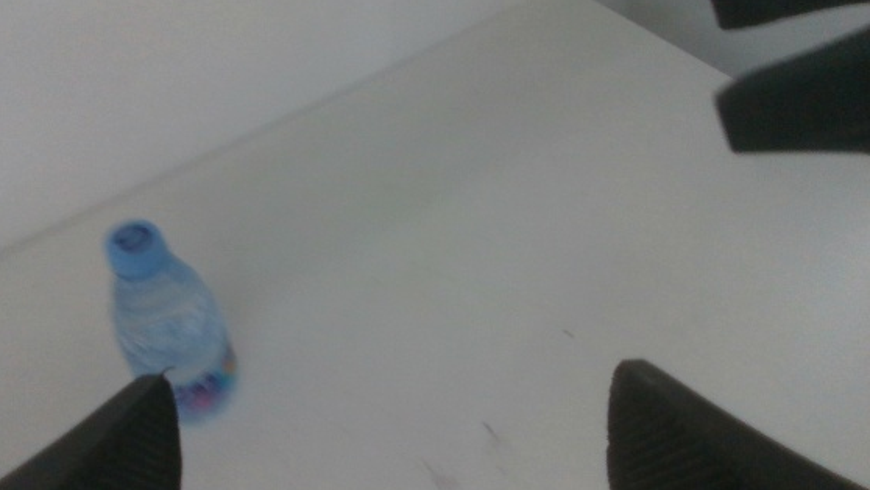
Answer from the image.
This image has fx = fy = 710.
L/R offset to the bottle: Left 12.4 centimetres.
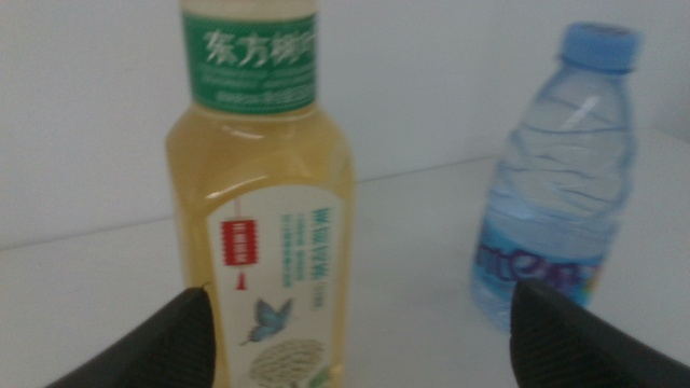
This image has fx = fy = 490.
L/R offset to the yellow tea bottle at (259, 225): Left 3.2 centimetres.
